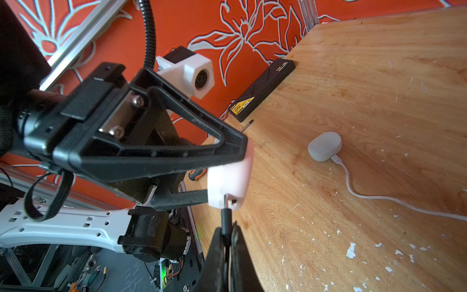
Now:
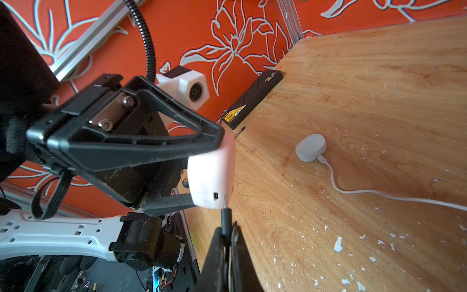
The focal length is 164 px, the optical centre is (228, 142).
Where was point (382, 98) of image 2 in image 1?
[407, 95]
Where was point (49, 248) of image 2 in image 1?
[59, 239]
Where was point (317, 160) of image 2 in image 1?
[330, 160]
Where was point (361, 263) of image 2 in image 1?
[375, 272]
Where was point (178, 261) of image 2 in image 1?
[184, 254]
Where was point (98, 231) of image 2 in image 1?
[106, 223]
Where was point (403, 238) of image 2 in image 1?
[424, 250]
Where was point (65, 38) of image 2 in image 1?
[67, 23]
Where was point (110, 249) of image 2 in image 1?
[119, 242]
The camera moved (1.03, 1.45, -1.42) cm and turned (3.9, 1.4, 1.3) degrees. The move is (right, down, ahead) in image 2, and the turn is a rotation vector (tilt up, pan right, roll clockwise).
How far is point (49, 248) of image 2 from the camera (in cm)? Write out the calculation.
Same point in image 1: (59, 239)
Lens distortion: small, but non-square pixels can throw off triangulation
Depth by eye ~ 26.7 cm
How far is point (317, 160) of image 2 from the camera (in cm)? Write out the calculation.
Same point in image 1: (330, 160)
Lens distortion: small
Corrected for the turn = (330, 160) rotated by (-3.9, -1.4, -1.3) degrees = (326, 169)
Parallax in x = 326 - 317 = 9 px, too small to triangulate
Depth by eye ~ 33.1 cm
